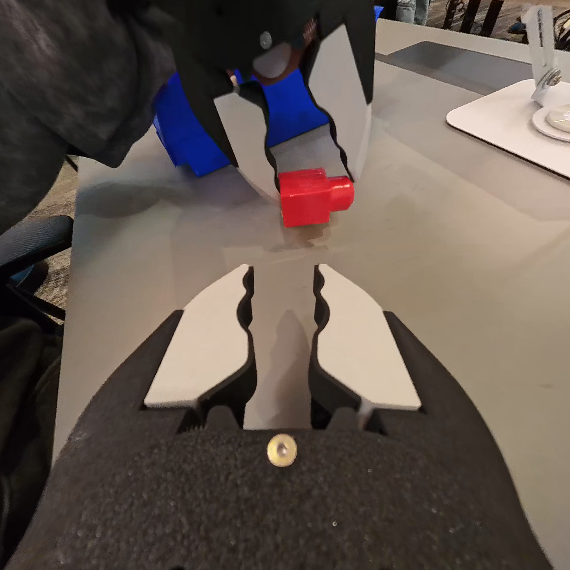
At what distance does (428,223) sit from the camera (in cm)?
22.6

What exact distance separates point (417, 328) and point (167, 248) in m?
0.251

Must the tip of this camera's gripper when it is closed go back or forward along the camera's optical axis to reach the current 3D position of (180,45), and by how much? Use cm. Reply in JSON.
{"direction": "back", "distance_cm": 2.3}

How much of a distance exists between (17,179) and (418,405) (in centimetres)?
35.6

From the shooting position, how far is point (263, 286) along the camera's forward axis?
21.4 cm

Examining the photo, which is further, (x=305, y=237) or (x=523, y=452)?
(x=305, y=237)

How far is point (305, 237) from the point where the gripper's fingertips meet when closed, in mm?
105

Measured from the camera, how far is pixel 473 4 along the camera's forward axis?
194.4 centimetres

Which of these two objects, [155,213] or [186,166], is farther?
[186,166]

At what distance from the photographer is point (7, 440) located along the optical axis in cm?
22.4

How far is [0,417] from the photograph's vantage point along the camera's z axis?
8.82 inches

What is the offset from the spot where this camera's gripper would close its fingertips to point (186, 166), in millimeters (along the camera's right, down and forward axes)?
(-144, -164, 206)

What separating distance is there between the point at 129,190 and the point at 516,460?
45.9 cm

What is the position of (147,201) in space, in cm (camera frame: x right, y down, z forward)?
(-18.2, -11.1, 31.6)

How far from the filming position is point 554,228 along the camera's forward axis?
20.2 centimetres

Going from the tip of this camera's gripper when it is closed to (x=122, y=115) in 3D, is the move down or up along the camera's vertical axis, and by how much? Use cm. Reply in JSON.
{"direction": "up", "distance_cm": 14.9}

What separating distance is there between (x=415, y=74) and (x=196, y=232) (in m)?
0.454

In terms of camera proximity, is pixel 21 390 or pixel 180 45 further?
pixel 21 390

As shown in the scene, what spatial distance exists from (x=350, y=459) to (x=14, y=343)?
1.259 ft

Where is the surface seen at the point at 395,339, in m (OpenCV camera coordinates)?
(0.037, 0.018, 0.081)

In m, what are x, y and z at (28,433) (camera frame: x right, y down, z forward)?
(-0.253, 0.147, 0.235)

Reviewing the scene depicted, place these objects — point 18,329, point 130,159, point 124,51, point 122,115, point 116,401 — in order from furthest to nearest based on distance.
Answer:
point 130,159 > point 18,329 > point 122,115 > point 124,51 > point 116,401

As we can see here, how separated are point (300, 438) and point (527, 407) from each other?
169mm

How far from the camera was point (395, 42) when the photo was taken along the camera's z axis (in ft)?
1.641

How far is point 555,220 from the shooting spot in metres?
0.206

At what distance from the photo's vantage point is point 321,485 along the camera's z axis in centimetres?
4.5

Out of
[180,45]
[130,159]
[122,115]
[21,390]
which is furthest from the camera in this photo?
[130,159]
